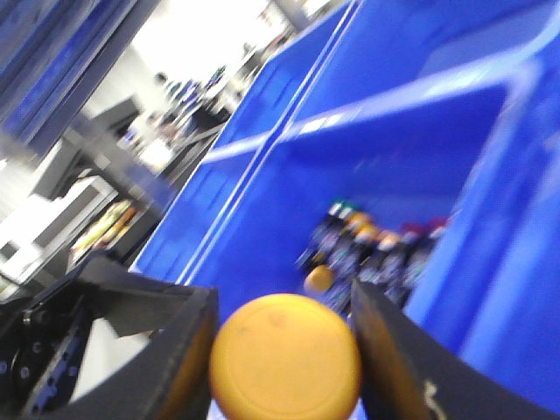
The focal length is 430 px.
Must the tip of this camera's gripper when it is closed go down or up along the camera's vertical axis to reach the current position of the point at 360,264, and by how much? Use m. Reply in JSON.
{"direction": "down", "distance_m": 0.049}

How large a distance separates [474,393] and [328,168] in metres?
0.580

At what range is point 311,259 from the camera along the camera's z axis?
0.636 metres

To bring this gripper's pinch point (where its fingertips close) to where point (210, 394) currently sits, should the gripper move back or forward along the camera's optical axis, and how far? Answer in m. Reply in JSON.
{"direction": "back", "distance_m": 0.018}

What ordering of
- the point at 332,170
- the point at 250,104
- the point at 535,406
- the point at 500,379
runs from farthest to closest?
the point at 250,104 > the point at 332,170 > the point at 500,379 > the point at 535,406

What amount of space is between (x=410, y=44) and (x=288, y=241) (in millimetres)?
413

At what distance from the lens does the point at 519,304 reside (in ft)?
0.681

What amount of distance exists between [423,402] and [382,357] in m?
0.024

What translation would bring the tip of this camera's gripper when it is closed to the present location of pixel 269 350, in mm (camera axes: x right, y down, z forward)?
(-5, 2, -18)

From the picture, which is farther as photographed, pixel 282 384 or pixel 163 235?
pixel 163 235

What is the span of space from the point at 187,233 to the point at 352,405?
3.222ft

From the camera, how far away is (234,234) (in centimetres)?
63.2

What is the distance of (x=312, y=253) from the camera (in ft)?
2.121

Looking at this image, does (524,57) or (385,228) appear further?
(385,228)

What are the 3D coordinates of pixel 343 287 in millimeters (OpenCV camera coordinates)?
(84, 110, 545)

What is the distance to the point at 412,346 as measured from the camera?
0.268ft

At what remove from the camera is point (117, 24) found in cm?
90.9

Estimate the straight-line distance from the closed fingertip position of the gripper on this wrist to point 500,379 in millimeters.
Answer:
143

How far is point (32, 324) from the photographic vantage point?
22.0 cm

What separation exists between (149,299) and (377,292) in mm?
143

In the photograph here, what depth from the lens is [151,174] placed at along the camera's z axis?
1061 millimetres

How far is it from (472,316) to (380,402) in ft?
0.625

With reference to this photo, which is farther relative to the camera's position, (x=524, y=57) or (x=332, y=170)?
(x=332, y=170)

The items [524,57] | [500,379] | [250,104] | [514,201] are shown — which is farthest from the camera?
[250,104]

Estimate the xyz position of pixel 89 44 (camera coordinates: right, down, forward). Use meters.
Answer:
(-0.389, -0.323, 0.901)

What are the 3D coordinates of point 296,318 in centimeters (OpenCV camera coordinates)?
(0.5, 2.9, 10.6)

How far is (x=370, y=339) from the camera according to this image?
9.7cm
